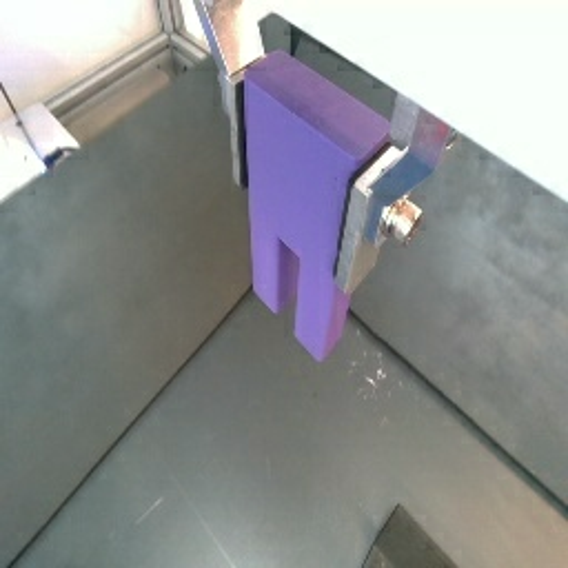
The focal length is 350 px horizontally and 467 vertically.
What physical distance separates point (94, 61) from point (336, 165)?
87.2 cm

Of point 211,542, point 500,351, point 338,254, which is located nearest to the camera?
point 338,254

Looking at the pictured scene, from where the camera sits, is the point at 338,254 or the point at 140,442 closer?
the point at 338,254

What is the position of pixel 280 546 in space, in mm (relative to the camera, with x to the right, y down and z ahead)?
(3, 191, 338)

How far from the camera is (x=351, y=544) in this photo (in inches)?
13.29

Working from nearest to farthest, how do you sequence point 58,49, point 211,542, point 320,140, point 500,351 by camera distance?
point 320,140 < point 211,542 < point 500,351 < point 58,49

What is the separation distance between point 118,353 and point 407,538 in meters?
0.32

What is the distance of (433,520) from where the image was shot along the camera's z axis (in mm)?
347

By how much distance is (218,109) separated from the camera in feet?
1.40

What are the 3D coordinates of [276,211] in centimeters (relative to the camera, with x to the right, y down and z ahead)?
(0.0, -2.5, 15.7)

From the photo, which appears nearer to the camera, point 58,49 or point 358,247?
point 358,247

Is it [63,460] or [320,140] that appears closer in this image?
[320,140]

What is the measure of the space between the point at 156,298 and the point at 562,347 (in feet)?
1.39

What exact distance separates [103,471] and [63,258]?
0.17m

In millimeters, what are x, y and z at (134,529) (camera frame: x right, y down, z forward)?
(-143, 182, 345)

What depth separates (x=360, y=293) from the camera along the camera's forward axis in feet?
1.44

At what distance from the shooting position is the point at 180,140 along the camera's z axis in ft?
1.32

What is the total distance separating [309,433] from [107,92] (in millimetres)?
729

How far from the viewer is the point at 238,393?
40.6 cm

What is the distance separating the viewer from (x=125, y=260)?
37.2 cm

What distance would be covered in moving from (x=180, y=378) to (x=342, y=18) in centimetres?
38.1

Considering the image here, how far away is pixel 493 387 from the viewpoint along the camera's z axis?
1.211 feet

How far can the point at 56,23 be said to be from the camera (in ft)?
2.35
